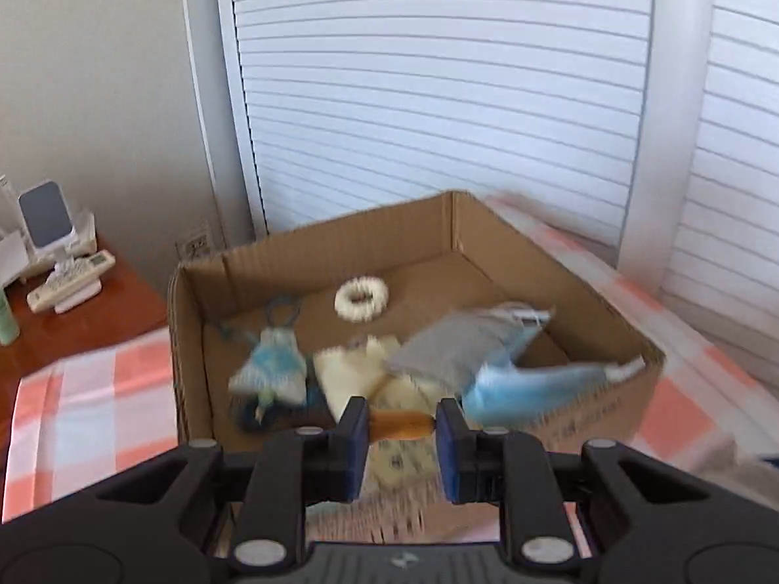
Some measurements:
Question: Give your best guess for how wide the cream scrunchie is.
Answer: 4.2 cm.

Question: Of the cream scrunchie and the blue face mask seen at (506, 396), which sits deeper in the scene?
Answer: The cream scrunchie.

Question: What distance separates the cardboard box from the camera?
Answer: 45.8 cm.

